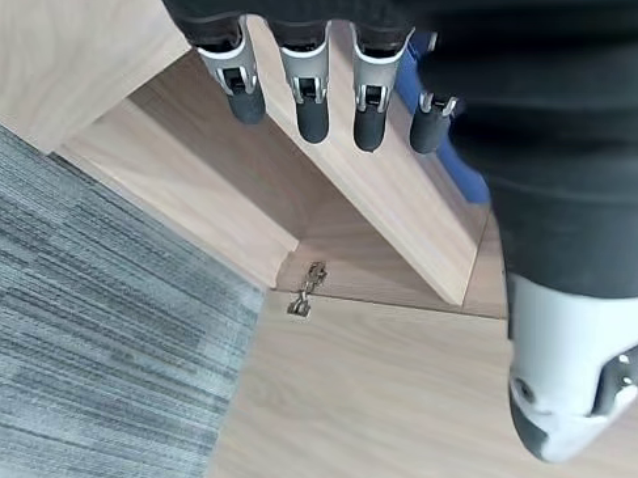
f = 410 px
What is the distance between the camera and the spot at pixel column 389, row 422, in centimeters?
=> Somewhere near 52.3 cm.
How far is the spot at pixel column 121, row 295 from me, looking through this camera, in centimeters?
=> Depth: 66.6 cm.
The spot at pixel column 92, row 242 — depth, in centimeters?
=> 63.8 cm or so.
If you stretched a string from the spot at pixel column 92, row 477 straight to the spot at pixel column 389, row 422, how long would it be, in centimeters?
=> About 46.8 cm apart.
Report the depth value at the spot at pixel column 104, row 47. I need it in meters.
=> 0.322 m.
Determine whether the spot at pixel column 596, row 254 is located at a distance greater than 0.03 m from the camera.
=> Yep
